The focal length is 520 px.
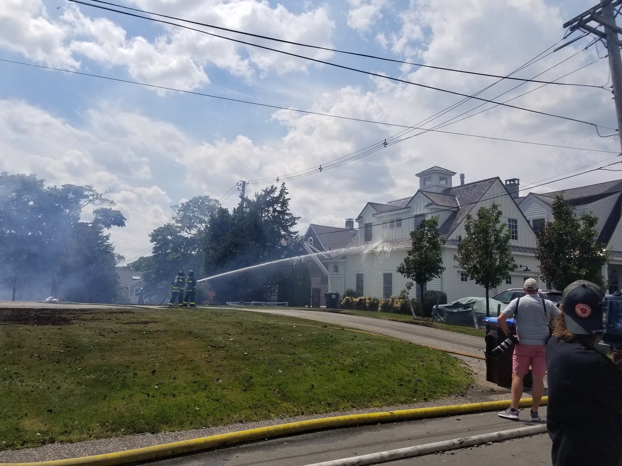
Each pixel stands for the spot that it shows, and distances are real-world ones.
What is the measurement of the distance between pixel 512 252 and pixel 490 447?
24.3 meters

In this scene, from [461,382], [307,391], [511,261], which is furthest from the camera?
[511,261]

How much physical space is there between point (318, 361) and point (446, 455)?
3779 mm

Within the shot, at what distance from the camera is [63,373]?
7.27 meters

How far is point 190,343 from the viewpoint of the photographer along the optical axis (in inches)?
379

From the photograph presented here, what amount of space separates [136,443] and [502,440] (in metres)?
4.11

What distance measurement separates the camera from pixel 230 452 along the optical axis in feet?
18.2

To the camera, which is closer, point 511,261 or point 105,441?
point 105,441

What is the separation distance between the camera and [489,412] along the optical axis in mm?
7566

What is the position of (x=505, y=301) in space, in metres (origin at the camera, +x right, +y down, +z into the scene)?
(7.13, 2.50, 18.95)

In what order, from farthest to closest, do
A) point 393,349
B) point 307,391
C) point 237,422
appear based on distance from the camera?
point 393,349 > point 307,391 > point 237,422

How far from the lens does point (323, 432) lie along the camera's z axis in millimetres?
6301

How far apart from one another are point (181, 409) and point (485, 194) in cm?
2536

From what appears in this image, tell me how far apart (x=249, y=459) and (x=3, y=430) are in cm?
269

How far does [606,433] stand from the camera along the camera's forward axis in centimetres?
277

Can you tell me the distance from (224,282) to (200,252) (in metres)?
18.7

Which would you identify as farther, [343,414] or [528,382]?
[528,382]

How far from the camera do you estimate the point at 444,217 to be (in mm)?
29484

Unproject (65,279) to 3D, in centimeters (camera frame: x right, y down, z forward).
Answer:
(-2194, 414, 4600)

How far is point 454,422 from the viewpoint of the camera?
272 inches

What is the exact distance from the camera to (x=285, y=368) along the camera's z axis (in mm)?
8375

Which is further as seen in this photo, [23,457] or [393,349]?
[393,349]

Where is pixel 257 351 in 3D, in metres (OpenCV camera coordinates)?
(-0.96, 2.13, 9.27)
